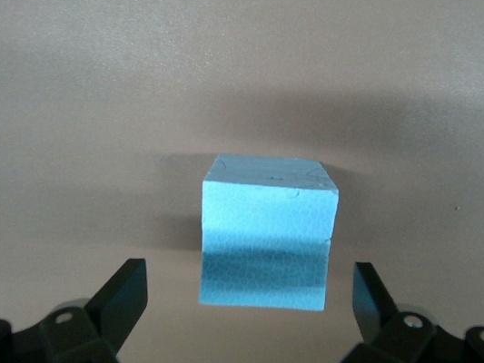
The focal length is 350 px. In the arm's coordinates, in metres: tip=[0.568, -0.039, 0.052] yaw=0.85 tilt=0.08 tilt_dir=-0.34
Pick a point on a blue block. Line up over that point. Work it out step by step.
Blue block: pixel (268, 228)
Spot straight below the gripper: (250, 282)
Gap right in the picture ≈ 0.009 m
Gap up in the picture ≈ 0.028 m
Picture right, in the arm's axes = (cos(yaw), sin(yaw)) = (cos(0.85), sin(0.85)) = (0.660, 0.751)
Picture up, in the arm's axes = (-sin(yaw), cos(yaw)) = (-0.751, 0.660)
Move = gap right × picture right + gap up × picture up = 0.009 × (0.660, 0.751) + 0.028 × (-0.751, 0.660) = (-0.015, 0.025) m
Target = tip + move = (0.568, -0.039) + (-0.015, 0.025) = (0.553, -0.014) m
Distance to move = √((-0.015)² + 0.025²) = 0.029 m
Lined up before the move (within 0.02 m)? 0.029 ≥ 0.02, so no
